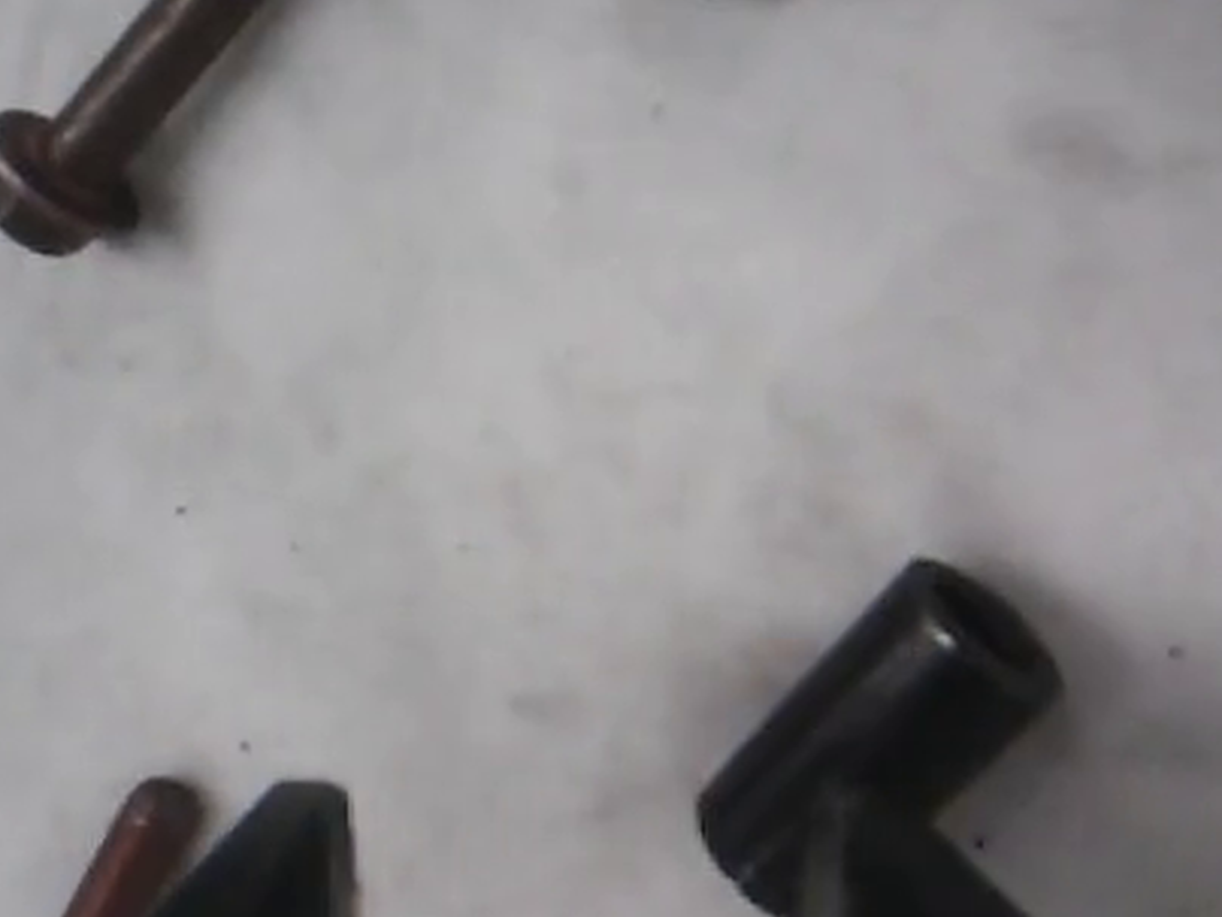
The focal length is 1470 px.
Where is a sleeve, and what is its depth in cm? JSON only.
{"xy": [890, 712], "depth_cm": 13.7}
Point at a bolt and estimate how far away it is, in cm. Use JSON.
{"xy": [110, 882], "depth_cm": 19.6}
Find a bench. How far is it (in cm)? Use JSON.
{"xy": [618, 400], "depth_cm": 16.4}
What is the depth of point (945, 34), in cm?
14.4
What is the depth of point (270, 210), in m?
0.185
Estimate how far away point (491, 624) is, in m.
0.174
